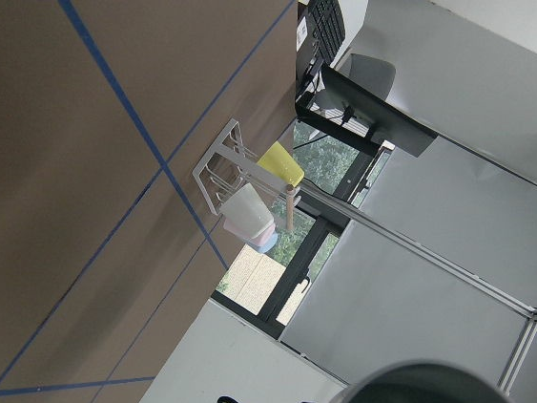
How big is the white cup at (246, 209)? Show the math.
Physical size ≈ 8.4 cm
Opposite edges: (232, 194), (265, 229)
Size in the image = √((265 - 232)² + (229 - 194)²) = 48 px
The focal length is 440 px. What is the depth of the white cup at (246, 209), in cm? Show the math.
Depth = focal length × physical size / size in the image = 440 × 8.4 / 48 = 77.0 cm
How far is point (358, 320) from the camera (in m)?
2.72
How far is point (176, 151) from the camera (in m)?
0.70
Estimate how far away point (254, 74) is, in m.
0.81
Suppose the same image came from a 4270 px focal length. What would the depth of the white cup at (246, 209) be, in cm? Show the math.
Depth = focal length × physical size / size in the image = 4270 × 8.4 / 48 = 747.2 cm
